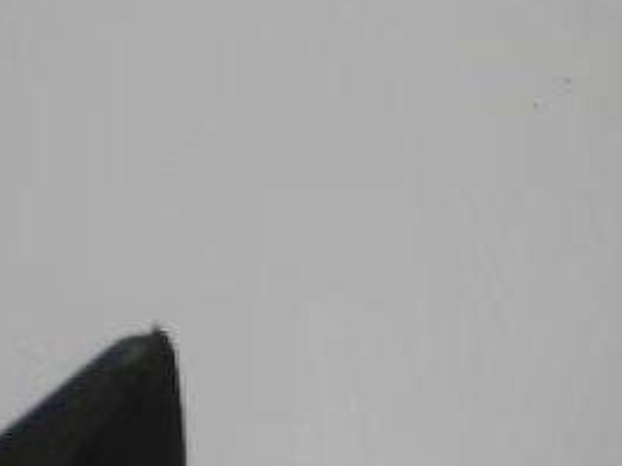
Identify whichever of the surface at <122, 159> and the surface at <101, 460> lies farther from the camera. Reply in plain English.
Between the surface at <122, 159> and the surface at <101, 460>, the more distant from the lens is the surface at <122, 159>.
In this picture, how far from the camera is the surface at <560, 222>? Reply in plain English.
The surface at <560, 222> has a depth from the camera of 36.0 cm.
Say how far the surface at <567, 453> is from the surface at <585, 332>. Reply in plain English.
Taking depth into account, the surface at <567, 453> and the surface at <585, 332> are 3.8 cm apart.
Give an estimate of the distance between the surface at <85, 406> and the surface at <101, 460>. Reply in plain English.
The straight-line distance between the surface at <85, 406> and the surface at <101, 460> is 0.5 cm.
